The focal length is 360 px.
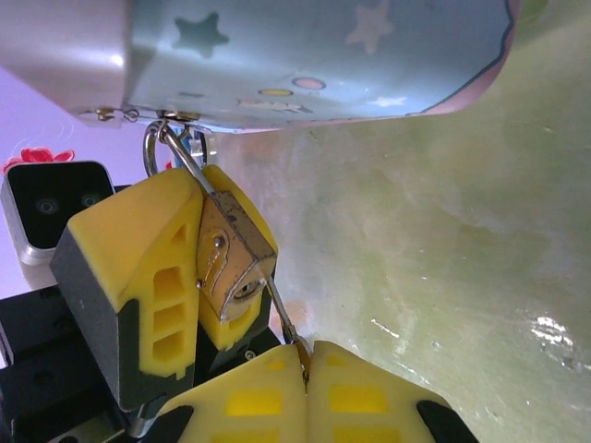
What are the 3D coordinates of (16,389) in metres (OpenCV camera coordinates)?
(-0.092, 0.054, 0.116)

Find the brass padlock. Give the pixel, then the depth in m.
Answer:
(231, 254), 0.094 m

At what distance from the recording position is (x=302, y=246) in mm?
202

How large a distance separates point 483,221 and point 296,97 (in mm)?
59

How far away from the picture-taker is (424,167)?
10.9cm

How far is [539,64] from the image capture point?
74 mm

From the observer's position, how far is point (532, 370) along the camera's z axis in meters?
0.088

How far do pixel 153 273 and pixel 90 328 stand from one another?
1.28 inches

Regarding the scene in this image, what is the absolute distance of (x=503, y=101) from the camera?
0.083 m

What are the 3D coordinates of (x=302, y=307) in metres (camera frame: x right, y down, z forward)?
(0.003, 0.052, 0.218)

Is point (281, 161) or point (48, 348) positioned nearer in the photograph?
point (48, 348)

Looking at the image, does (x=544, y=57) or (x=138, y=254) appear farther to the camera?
(x=138, y=254)

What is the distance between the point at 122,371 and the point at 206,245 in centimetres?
4.2

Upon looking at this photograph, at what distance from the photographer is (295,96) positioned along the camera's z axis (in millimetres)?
72

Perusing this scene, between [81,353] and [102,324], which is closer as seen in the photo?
[102,324]

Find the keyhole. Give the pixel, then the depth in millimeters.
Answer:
(245, 289), 100 millimeters

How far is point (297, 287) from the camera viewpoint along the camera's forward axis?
0.218 m

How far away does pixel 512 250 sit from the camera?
0.287ft

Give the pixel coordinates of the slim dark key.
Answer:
(282, 314)

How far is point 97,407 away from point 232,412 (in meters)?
0.090
